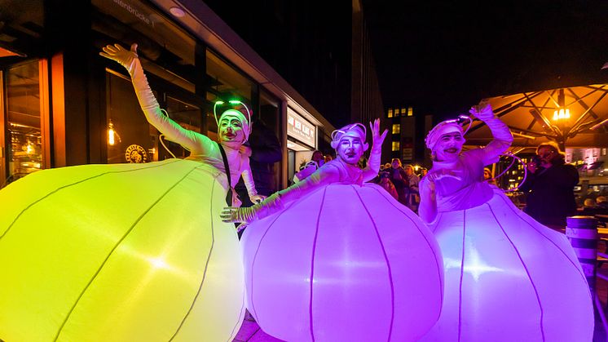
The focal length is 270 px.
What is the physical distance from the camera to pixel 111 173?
1.52m

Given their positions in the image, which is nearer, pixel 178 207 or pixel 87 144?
pixel 178 207

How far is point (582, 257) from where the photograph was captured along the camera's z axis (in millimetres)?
2551

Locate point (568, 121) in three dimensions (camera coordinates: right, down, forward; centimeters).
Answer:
(774, -146, 788)

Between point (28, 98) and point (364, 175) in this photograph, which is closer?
point (364, 175)

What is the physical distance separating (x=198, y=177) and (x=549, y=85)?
26.8 feet

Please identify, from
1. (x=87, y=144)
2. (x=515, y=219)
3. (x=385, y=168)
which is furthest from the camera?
(x=385, y=168)

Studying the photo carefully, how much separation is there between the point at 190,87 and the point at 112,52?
14.6ft

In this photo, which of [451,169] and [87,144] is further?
[87,144]

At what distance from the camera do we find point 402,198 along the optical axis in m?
7.98

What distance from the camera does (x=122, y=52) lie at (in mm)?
1787

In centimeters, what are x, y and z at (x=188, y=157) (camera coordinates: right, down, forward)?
(-91, -10, 213)

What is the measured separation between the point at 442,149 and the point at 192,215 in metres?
1.94

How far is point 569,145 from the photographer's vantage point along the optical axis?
955 cm

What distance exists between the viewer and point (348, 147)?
2023 mm

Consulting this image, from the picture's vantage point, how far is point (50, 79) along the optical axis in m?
3.43

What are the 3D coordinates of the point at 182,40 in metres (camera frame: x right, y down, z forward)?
(-2.49, -2.68, 5.54)

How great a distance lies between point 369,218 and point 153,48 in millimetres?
5043

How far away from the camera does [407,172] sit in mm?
9414

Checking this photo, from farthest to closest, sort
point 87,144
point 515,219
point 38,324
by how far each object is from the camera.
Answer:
point 87,144, point 515,219, point 38,324

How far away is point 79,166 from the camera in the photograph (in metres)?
1.58

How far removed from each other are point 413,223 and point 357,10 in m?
26.7

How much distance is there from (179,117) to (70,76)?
7.42 feet
